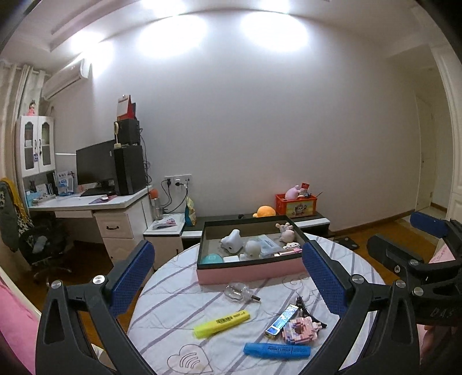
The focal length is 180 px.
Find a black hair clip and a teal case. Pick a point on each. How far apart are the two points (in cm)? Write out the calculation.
Black hair clip: pixel (303, 307), depth ≈ 24.7 cm
Teal case: pixel (212, 259), depth ≈ 40.0 cm
Offset across the image ≈ 17.9 cm
Depth offset = 40.0 − 24.7 = 15.3 cm
Total distance = √(offset across the image² + depth offset²) = √(17.9² + 15.3²) = 23.5 cm
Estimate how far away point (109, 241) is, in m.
1.038
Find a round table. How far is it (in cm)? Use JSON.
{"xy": [179, 277], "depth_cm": 37.5}
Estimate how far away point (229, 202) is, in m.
1.555
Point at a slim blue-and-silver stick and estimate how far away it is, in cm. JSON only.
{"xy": [281, 320], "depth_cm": 22.7}
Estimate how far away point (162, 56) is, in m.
1.240
